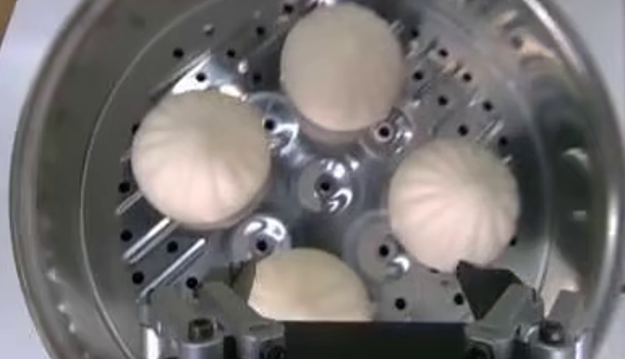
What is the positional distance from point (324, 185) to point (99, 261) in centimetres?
13.3

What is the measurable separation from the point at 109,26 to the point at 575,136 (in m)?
0.255

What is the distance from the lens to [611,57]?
0.523 meters

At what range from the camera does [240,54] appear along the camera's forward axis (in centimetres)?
33.6

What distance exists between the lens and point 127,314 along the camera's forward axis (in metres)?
0.300

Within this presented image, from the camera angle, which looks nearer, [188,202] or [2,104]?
[188,202]

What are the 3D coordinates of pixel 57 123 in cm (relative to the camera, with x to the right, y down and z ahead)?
(-12.5, -2.8, 26.6)

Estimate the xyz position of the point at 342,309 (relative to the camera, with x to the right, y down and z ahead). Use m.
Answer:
(0.016, 0.070, 0.294)

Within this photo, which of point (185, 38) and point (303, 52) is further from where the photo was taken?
point (185, 38)

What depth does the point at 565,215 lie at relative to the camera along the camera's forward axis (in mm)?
300

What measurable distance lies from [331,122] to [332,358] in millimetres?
176

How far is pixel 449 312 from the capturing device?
314 mm

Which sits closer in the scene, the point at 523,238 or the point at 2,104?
the point at 523,238

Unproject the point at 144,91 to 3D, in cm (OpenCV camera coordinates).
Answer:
(-10.2, -5.4, 32.7)

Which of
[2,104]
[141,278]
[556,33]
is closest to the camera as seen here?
[556,33]

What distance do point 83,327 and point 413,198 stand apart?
17.7 centimetres

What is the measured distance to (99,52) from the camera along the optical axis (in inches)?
11.14

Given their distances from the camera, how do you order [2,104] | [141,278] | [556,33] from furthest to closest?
[2,104] → [141,278] → [556,33]

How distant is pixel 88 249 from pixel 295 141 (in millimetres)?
131

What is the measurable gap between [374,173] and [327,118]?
0.048 meters

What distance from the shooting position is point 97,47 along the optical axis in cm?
27.9

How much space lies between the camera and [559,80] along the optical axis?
0.922 feet

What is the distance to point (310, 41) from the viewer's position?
0.299 meters
